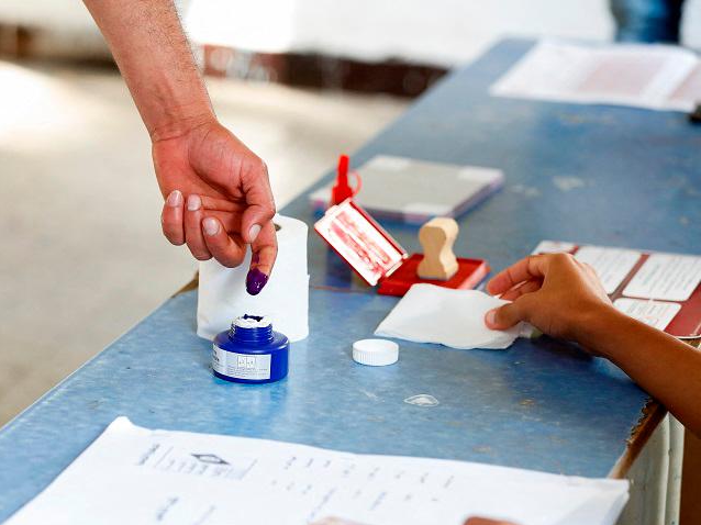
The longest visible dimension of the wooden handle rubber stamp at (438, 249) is 0.06 m.
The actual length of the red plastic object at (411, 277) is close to 0.11 m.
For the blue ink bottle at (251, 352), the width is 0.07 m.
